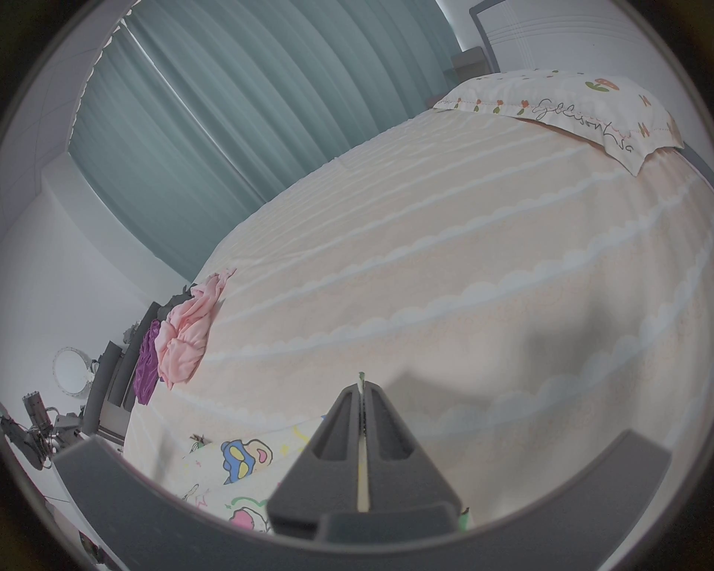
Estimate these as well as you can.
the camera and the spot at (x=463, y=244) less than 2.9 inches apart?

no

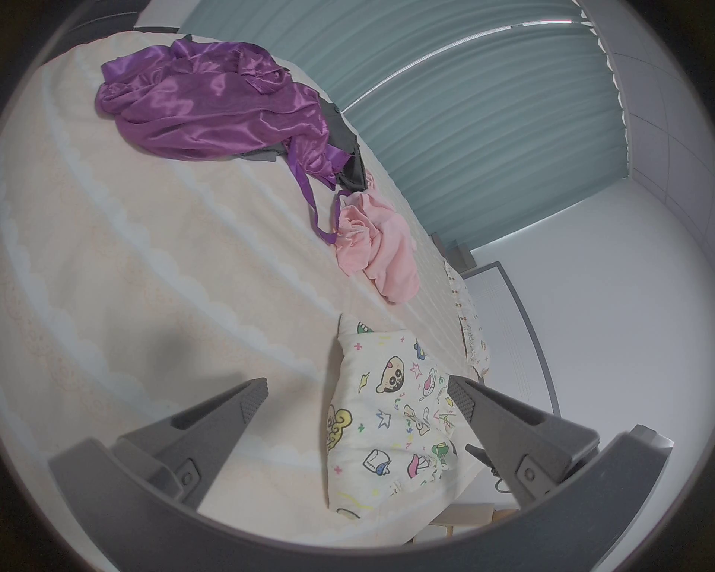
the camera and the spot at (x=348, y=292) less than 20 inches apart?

yes

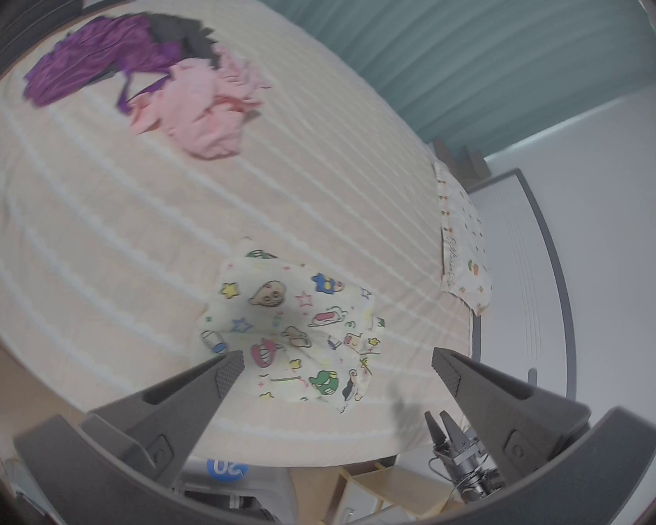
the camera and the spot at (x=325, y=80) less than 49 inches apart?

yes

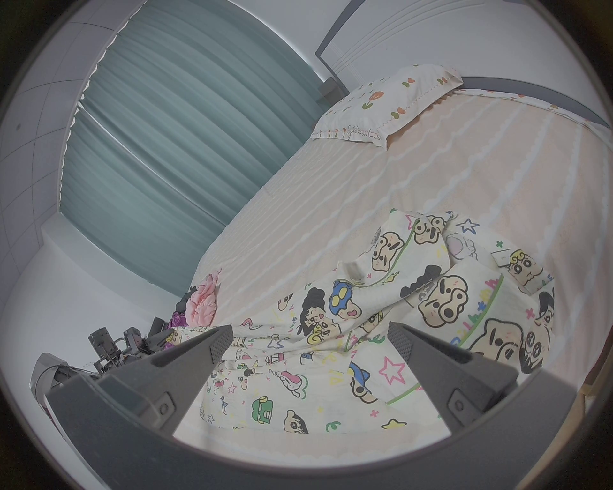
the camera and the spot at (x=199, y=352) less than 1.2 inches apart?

no

